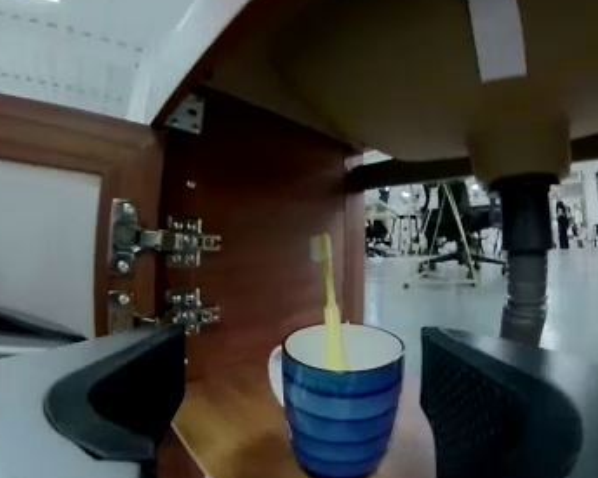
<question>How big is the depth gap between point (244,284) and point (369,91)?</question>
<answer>0.152 m behind.</answer>
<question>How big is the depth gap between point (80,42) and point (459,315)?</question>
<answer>1.141 m behind.</answer>
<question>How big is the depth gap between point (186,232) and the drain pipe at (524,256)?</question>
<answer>0.110 m behind.</answer>
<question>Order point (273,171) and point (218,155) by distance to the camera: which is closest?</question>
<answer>It looks like point (218,155) is nearer.</answer>
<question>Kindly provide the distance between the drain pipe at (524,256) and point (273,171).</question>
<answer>~0.290 m</answer>
